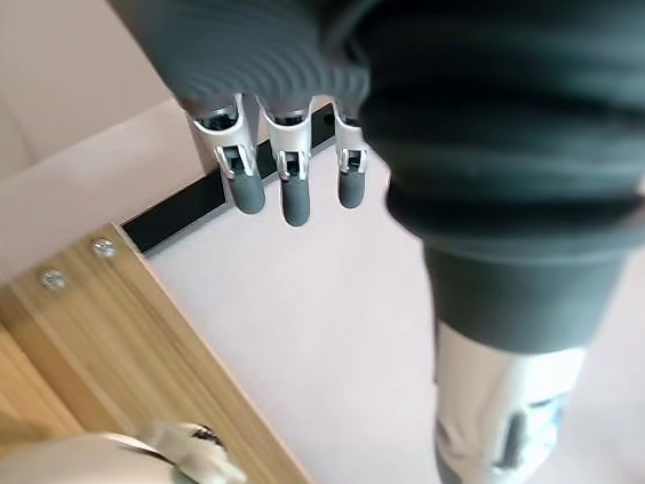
### Estimate the camera's range to the point at 525,339. (in meters)
Approx. 0.061 m

### What distance separates the point at 239,55 from the camera? (in meters)
Approx. 0.070 m

### What depth does the camera see the point at 375,28 at? (in meters)
Approx. 0.050 m

### I need to know which is nearer the camera, the point at 443,308 or the point at 13,118.
The point at 443,308

### Along the viewing direction, how far away is the point at 440,310? (in meters)
Approx. 0.067 m

### What is the depth value of the point at 215,33? (in meters)
Approx. 0.063 m

### What is the true 3D distance from the point at 13,118 to the point at 443,308? (in meters)
Approx. 0.272 m

